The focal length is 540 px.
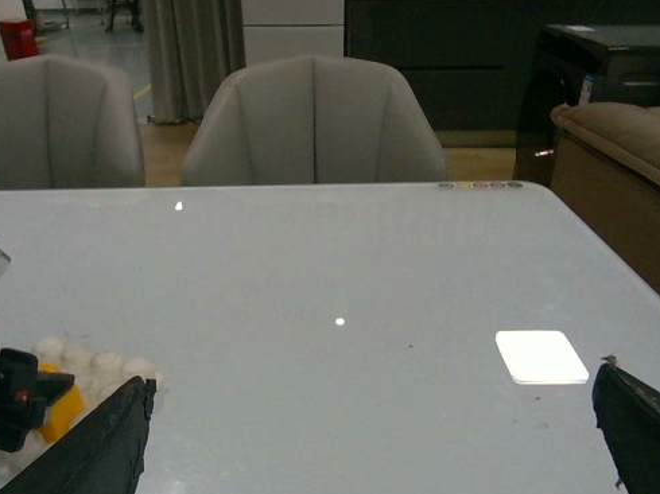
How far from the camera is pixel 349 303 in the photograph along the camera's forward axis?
59.7 centimetres

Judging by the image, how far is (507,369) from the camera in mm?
503

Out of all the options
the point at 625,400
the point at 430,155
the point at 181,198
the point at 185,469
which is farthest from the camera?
the point at 430,155

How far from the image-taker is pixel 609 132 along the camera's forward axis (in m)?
1.49

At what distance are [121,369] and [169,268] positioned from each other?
0.23 metres

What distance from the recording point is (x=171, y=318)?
1.852ft

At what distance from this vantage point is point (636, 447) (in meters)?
0.09

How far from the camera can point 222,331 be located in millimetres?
547

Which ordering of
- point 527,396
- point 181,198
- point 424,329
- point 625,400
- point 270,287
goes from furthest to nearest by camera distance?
point 181,198 > point 270,287 > point 424,329 > point 527,396 > point 625,400

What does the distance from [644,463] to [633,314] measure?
1.890 ft

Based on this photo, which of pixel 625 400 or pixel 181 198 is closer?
pixel 625 400

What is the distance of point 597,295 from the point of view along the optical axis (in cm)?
62.1

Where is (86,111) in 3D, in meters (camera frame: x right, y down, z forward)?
(-0.465, -0.260, 1.008)

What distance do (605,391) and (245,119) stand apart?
96.8cm

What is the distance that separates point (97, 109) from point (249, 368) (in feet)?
2.39

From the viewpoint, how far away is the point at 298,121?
40.07 inches

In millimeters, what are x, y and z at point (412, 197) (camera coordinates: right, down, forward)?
(131, -79, 863)

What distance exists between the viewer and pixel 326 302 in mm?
599

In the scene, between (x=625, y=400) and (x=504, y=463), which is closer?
(x=625, y=400)

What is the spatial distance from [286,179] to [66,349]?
62.1 cm

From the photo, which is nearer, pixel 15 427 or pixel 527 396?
pixel 15 427

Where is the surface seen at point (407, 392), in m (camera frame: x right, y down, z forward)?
(0.068, 0.129, 0.475)

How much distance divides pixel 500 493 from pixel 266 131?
0.78 meters
